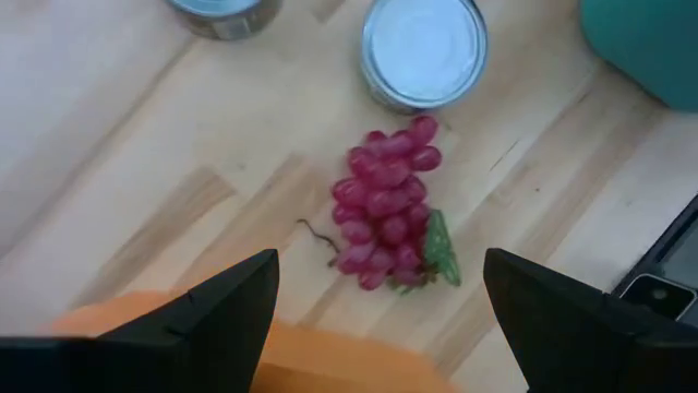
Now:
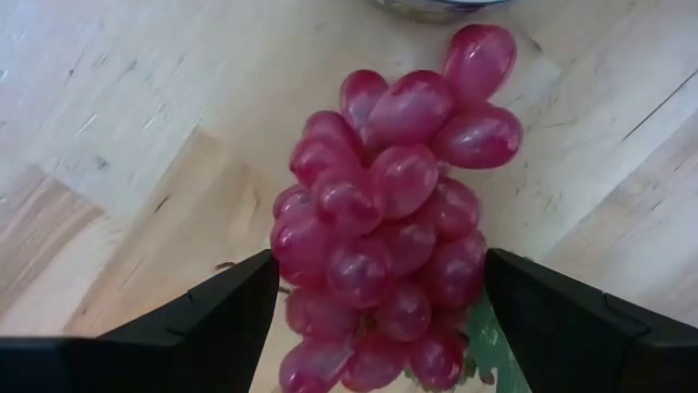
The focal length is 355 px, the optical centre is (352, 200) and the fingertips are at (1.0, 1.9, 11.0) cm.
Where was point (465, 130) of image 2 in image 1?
[419, 154]
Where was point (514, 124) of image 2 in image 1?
[438, 152]
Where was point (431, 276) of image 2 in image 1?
[406, 214]
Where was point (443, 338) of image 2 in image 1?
[412, 244]
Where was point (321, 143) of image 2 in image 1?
[363, 154]
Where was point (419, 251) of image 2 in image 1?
[401, 200]
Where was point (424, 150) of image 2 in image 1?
[403, 160]
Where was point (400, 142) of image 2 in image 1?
[394, 157]
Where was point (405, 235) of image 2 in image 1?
[396, 193]
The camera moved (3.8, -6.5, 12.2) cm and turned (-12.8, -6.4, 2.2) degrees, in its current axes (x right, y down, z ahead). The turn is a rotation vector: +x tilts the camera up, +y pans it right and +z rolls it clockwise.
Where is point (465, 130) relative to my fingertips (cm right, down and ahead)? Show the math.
Same point in image 1: (419, 154)
Lens distortion: small
Without the rotation = (419, 154) rotated by (12.8, 6.4, -2.2) degrees = (463, 63)
Parallax in y = 63 - 130 = -67 px
Pixels from centre = 63 - 200 = -137 px
Depth = (focal length * move down - pixels from centre * move ahead) / parallax = (355 * (-6.5) - (-137) * 12.2) / (-67) = (-2307.5 - (-1671.4)) / (-67) = -636.1 / (-67) = 9.5 cm
Right of the camera = (x - centre x) * depth / focal length = (465 - 352) * 9.5 / 355 = 3.0 cm
Down from the camera = (y - centre y) * depth / focal length = (130 - 200) * 9.5 / 355 = -1.9 cm
Offset = (right, down, depth) - fingertips = (3.0, -1.9, 9.5) - (1.0, 1.9, 11.0) = (2.0, -3.8, -1.5) cm
Between the fingers? no
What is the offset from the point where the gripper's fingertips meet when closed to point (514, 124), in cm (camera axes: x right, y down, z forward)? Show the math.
Same point in image 1: (438, 152)
Lens distortion: small
Without the rotation = (438, 152) rotated by (12.8, 6.4, -2.2) degrees = (484, 59)
Parallax in y = 59 - 124 = -65 px
Pixels from centre = 59 - 200 = -141 px
Depth = (focal length * move down - pixels from centre * move ahead) / parallax = (355 * (-6.5) - (-141) * 12.2) / (-65) = (-2307.5 - (-1720.2)) / (-65) = -587.3 / (-65) = 9.0 cm
Right of the camera = (x - centre x) * depth / focal length = (514 - 352) * 9.0 / 355 = 4.1 cm
Down from the camera = (y - centre y) * depth / focal length = (124 - 200) * 9.0 / 355 = -1.9 cm
Offset = (right, down, depth) - fingertips = (4.1, -1.9, 9.0) - (1.0, 1.9, 11.0) = (3.1, -3.8, -2.0) cm
Between the fingers? no
